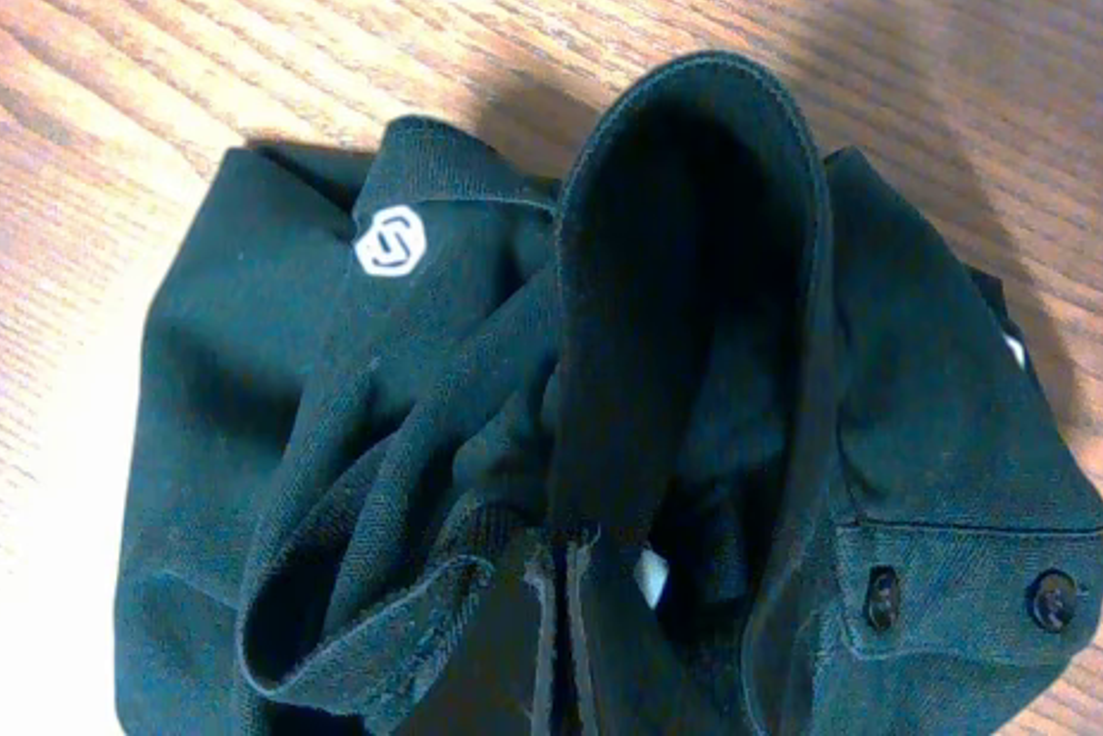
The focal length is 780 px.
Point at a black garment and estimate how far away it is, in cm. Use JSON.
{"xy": [501, 377], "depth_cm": 15.4}
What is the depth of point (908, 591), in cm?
15.9
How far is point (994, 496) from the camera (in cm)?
15.9
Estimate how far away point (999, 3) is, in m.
0.221
